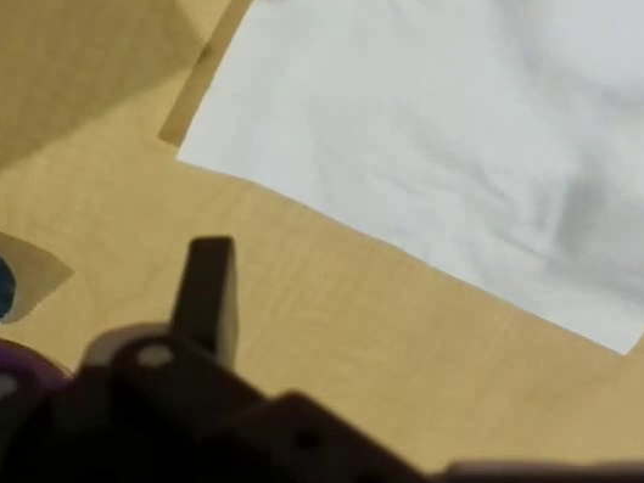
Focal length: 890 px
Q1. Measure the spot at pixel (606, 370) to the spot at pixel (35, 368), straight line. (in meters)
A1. 0.238 m

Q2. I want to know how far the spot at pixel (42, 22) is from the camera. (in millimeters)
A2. 307 mm

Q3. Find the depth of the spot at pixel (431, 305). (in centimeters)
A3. 36.2 cm

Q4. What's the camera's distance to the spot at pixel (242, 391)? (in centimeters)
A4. 10.9 cm

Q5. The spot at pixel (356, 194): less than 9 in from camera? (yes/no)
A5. no

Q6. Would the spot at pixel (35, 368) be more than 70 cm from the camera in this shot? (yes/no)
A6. no

